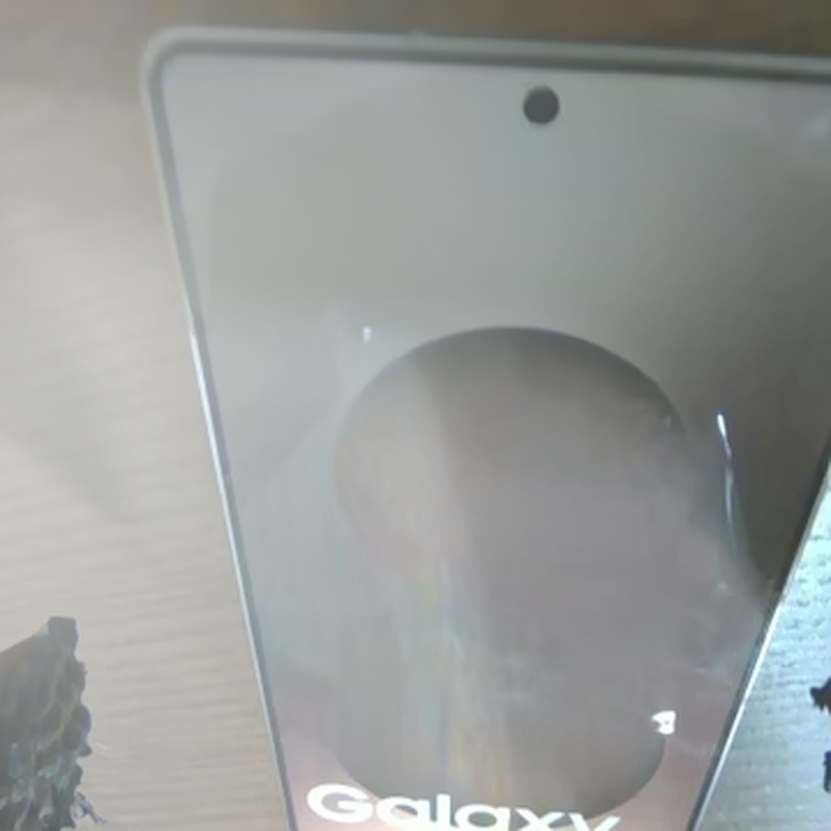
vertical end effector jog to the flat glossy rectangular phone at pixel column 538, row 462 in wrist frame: Up 24 mm.
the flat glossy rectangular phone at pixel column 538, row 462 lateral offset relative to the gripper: Right 9 mm.
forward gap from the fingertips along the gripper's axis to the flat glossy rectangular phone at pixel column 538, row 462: 13 mm.
